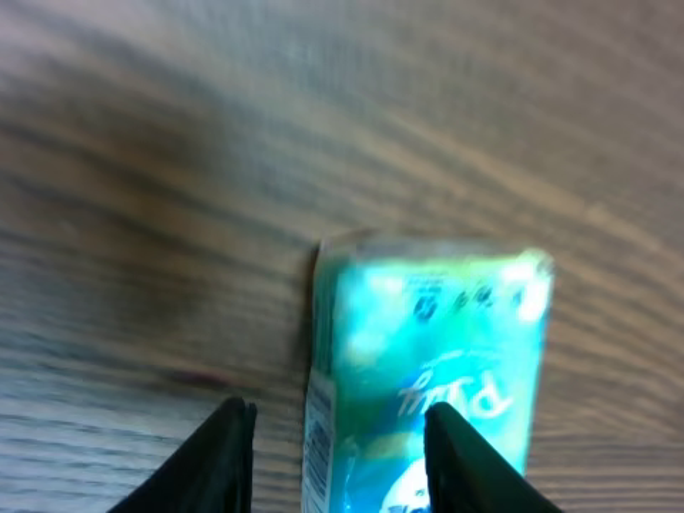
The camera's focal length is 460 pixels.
Tell me the distance from the viewpoint to point <460, 170>.
A) 266 mm B) 581 mm C) 121 mm
C) 121 mm
How far into the scene is point <292, 479>, counting from the camera?
A) 29 mm B) 14 mm C) 122 mm D) 59 mm
C) 122 mm
Let me know the depth of point <413, 372>.
A) 893 mm B) 94 mm C) 200 mm D) 422 mm
B) 94 mm
Depth estimate for point <488, 23>, please.
A) 474 mm B) 960 mm C) 116 mm D) 234 mm
C) 116 mm
How far is it from point <488, 23> over to point <371, 36>?
A) 22 mm B) 14 mm C) 33 mm
C) 33 mm
